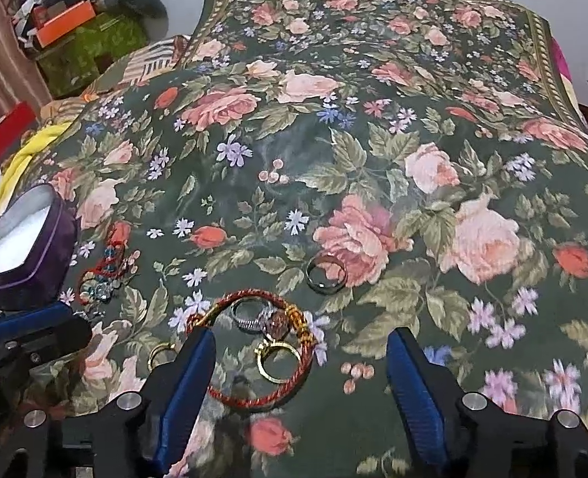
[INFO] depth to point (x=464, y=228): 6 inches.
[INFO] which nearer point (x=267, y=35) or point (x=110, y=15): Point (x=267, y=35).
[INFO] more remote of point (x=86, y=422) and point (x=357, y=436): Point (x=357, y=436).
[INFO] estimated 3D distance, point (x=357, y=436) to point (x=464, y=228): 4 inches.
